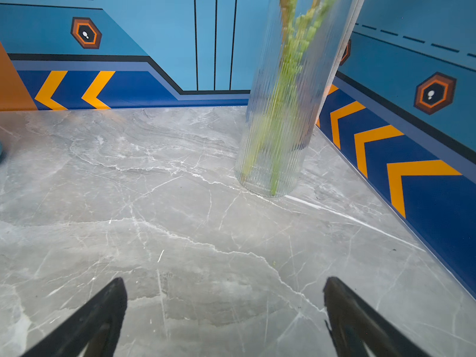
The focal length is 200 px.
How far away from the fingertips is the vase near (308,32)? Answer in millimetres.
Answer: ~192 mm.
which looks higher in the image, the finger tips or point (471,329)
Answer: The finger tips.
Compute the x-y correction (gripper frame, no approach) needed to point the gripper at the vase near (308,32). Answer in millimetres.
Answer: 73 mm to the right, 110 mm up.
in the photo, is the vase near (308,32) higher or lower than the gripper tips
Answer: Higher.
